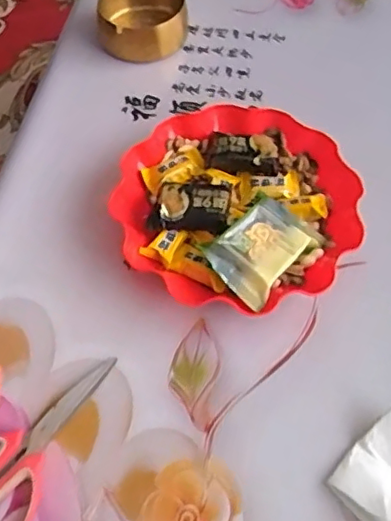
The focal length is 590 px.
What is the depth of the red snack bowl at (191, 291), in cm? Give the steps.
Edge pixels: (107, 210), (359, 210)
Real size ≈ 25.0 cm
Size in the image = 359 - 107 = 252 px
Depth = focal length · real size / size in the image = 590 · 25.0 / 252 = 58.5 cm
